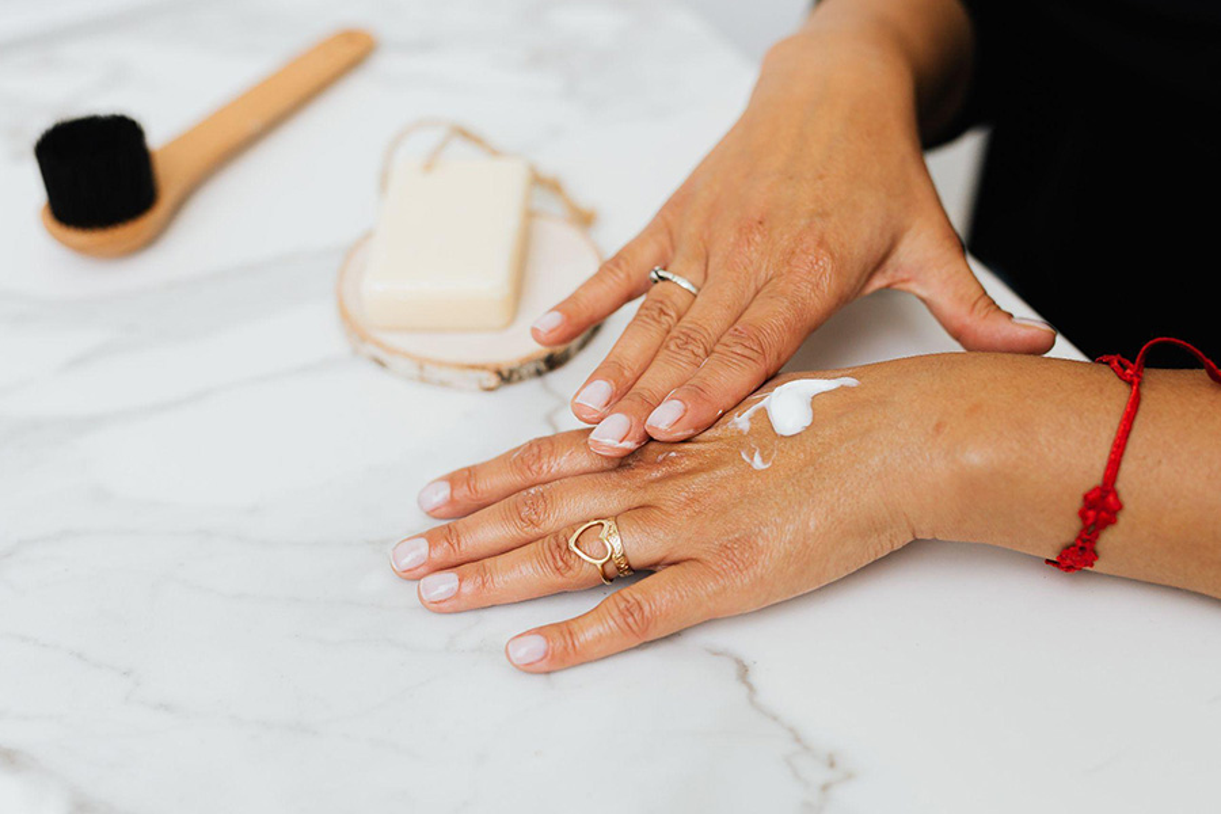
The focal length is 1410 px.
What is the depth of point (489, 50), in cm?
66.3
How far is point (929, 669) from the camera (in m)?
0.392
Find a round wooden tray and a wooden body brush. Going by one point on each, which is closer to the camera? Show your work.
Round wooden tray: at (480, 349), depth: about 48.0 cm
Wooden body brush: at (162, 179), depth: about 54.4 cm
Comparison: 48.0 < 54.4
Closer: round wooden tray
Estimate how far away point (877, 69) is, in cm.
51.2
